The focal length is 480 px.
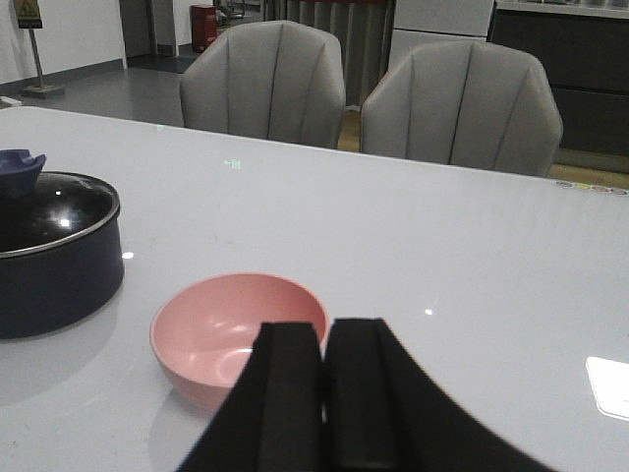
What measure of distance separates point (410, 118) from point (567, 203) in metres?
0.595

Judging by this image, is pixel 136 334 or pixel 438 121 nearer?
pixel 136 334

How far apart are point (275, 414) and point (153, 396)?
0.336 m

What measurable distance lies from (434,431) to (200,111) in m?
1.401

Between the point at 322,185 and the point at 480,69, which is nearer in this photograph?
the point at 322,185

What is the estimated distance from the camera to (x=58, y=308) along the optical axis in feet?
1.378

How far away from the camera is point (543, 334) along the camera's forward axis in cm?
47.2

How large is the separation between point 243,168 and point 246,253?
0.277 metres

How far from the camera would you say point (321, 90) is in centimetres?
130.3

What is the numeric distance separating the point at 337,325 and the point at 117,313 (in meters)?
0.406

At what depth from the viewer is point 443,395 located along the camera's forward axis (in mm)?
84

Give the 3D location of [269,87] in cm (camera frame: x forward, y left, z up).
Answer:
(142.4, 12.3, 40.5)

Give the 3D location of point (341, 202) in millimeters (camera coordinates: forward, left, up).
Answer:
(719, -45, 34)

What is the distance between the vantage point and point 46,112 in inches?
40.83

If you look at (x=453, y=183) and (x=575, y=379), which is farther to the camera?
(x=453, y=183)

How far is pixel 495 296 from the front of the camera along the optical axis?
1.723 ft

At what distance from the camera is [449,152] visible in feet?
4.275

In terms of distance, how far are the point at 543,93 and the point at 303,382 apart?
1237 millimetres

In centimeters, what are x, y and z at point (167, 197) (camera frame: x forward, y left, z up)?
(70.1, 20.8, 4.0)

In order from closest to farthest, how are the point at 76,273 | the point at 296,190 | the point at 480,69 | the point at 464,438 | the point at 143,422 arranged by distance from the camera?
the point at 464,438 < the point at 143,422 < the point at 76,273 < the point at 296,190 < the point at 480,69

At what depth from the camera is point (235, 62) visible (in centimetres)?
140.1

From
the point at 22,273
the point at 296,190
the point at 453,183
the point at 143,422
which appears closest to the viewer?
the point at 143,422

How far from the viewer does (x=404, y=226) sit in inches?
25.95
